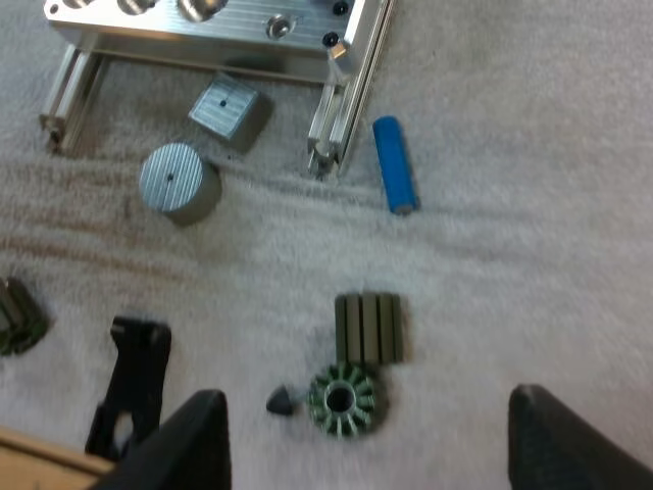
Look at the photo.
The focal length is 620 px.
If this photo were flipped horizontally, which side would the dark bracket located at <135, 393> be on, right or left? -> right
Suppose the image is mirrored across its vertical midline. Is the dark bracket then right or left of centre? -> right
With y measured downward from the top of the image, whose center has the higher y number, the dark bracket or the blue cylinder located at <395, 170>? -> the dark bracket
